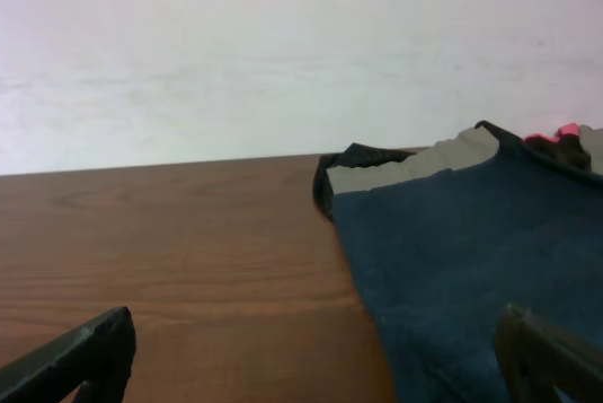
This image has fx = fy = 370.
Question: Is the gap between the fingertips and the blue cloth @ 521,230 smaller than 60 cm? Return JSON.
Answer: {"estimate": true}

